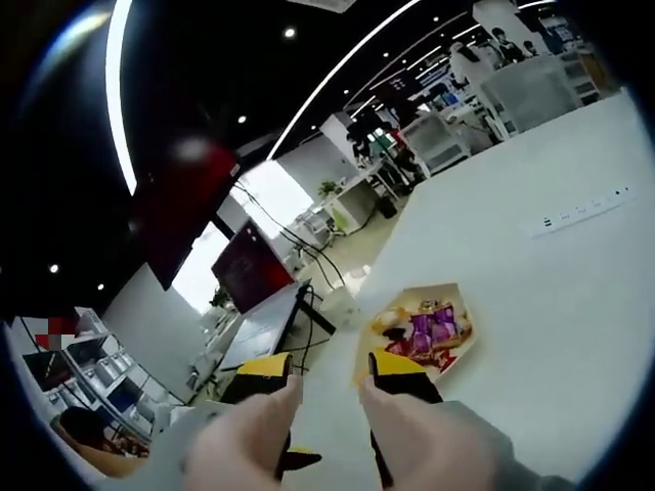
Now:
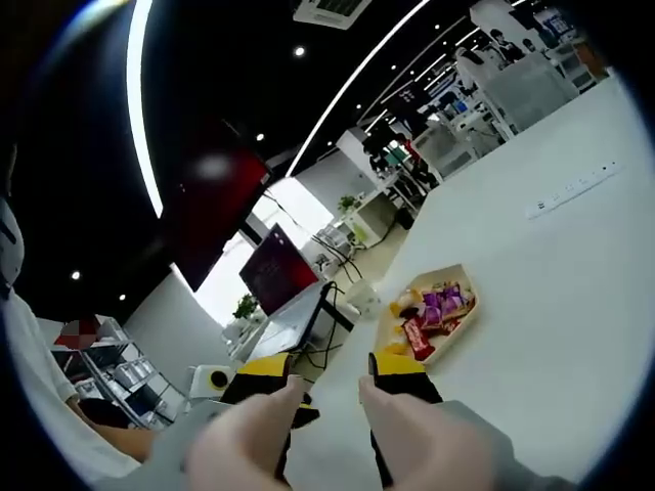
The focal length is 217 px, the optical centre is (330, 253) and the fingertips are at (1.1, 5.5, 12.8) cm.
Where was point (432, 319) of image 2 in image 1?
[421, 348]
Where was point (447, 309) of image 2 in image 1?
[439, 337]
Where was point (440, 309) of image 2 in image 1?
[430, 336]
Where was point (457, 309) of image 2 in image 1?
[450, 338]
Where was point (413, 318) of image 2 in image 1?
[399, 343]
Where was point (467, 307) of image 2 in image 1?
[461, 337]
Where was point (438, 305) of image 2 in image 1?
[428, 331]
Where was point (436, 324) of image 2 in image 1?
[425, 354]
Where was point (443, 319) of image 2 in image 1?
[433, 348]
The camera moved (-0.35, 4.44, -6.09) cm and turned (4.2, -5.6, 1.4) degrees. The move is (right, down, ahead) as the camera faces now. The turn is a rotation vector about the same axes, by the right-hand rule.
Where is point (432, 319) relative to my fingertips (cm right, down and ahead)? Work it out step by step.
Match in image 1: (421, 348)
Lens distortion: too large to triangulate
Depth by eye ≈ 30.0 cm
Right of the camera ≈ 15.8 cm
Down from the camera ≈ 10.3 cm
From the fingertips = (right, down, depth) - fingertips = (15.8, 10.3, 30.0) - (1.1, 5.5, 12.8) = (14.7, 4.8, 17.2) cm
If I closed now, would that point be between the fingertips? no
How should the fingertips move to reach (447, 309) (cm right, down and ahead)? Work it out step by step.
Match in image 1: (439, 337)
Lens distortion: too large to triangulate
Depth by eye ≈ 29.6 cm
Right of the camera ≈ 18.3 cm
Down from the camera ≈ 8.8 cm
From the fingertips = (right, down, depth) - fingertips = (18.3, 8.8, 29.6) - (1.1, 5.5, 12.8) = (17.2, 3.3, 16.8) cm
If I closed now, would that point be between the fingertips? no
